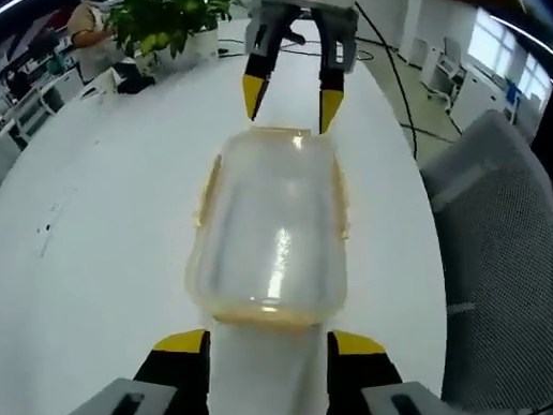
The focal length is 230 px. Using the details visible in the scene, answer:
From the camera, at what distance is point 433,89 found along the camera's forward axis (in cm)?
262.6

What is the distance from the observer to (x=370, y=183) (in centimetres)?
28.4

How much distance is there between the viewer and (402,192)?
0.280 m

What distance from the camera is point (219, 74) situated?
0.498m

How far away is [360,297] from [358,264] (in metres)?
0.035

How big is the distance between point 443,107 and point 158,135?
3550 mm

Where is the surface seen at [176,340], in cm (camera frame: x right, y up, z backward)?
(-4.5, -5.8, -8.1)

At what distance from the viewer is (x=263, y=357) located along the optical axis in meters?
0.165

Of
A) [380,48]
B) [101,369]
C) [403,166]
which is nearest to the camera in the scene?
[101,369]

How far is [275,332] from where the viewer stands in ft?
0.586

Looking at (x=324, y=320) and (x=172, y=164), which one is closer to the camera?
(x=324, y=320)

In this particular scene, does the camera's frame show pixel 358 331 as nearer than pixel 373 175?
Yes

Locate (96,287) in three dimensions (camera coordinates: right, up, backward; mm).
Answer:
(-208, -88, -189)

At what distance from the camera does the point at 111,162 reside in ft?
1.019

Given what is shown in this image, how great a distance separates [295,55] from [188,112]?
1.426ft

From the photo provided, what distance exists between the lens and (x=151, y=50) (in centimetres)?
41.3

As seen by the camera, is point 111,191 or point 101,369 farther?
point 111,191

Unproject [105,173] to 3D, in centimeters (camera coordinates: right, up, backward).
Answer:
(-28.2, 6.4, -29.6)

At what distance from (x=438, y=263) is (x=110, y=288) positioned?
0.387m

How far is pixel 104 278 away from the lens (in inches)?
7.76

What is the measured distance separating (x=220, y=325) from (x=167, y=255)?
0.094 m

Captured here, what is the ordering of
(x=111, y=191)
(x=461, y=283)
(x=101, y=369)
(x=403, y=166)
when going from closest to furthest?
1. (x=101, y=369)
2. (x=461, y=283)
3. (x=111, y=191)
4. (x=403, y=166)

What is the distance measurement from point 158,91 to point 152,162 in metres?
0.299
